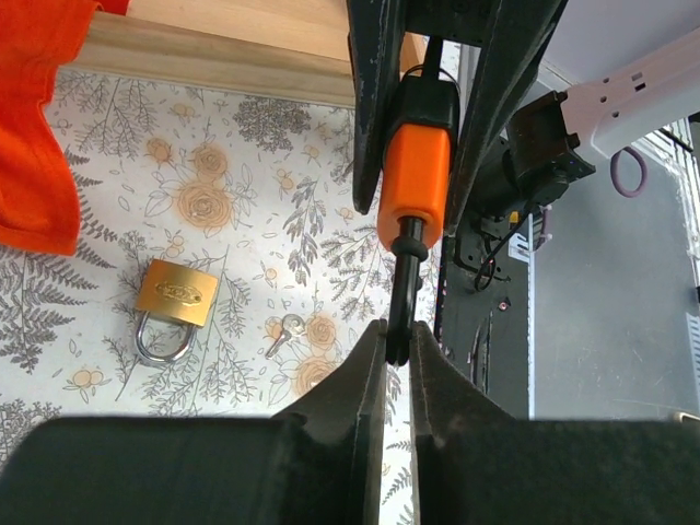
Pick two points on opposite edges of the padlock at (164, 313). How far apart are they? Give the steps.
Real span ≈ 4.5 cm
Opposite edges: (136, 304), (201, 326)
Span in the image = √((201 − 136)² + (326 − 304)²) = 69 px
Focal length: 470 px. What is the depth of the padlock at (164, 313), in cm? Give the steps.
Distance = focal length × real span ÷ span in the image = 470 × 4.5 ÷ 69 = 30.7 cm
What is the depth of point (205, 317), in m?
0.344
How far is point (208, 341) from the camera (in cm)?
35.2
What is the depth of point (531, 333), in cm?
53.4
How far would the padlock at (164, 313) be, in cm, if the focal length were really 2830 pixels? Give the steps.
Distance = focal length × real span ÷ span in the image = 2830 × 4.5 ÷ 69 = 184.6 cm
